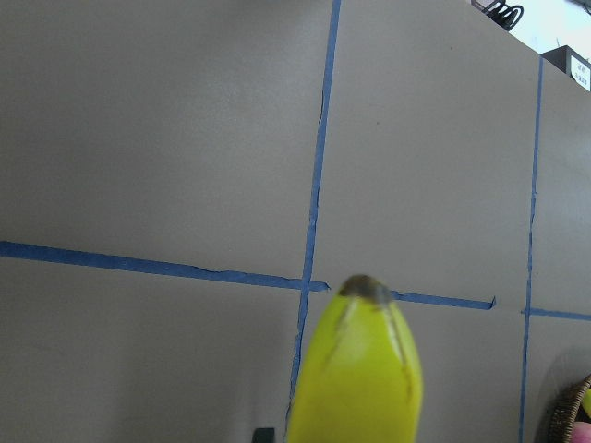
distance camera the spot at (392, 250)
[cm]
From the lens, the spot at (392, 250) is about 47.9 cm away.

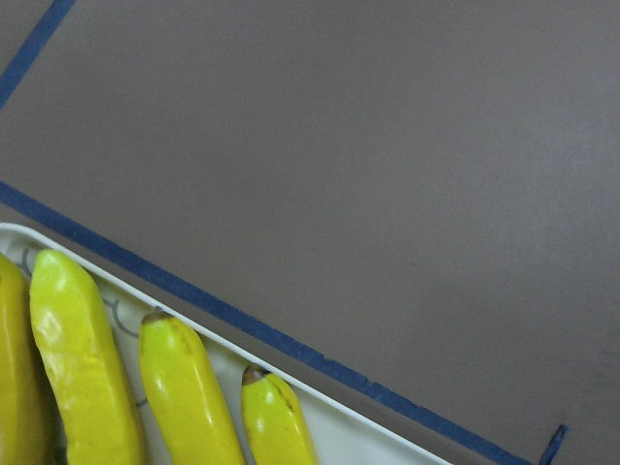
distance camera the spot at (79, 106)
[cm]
From the lens, the spot at (79, 106) is about 26.1 cm away.

